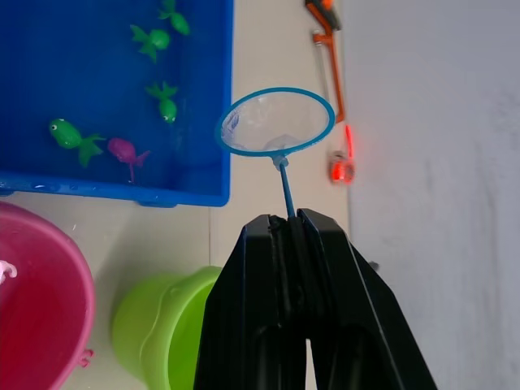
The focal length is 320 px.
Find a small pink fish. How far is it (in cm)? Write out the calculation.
Pixel: (122, 148)
Endpoints: (108, 148), (141, 166)
Size in the image = √((141 − 108)² + (166 − 148)²) = 38 px
True size ≈ 3.1 cm
Distance from the camera = focal length × true size / size in the image = 320 × 3.1 / 38 = 26.1 cm
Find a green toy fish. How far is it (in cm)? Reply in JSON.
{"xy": [158, 41], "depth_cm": 29.7}
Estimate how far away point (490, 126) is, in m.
0.53
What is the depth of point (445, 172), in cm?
56.8
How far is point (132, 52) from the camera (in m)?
0.28
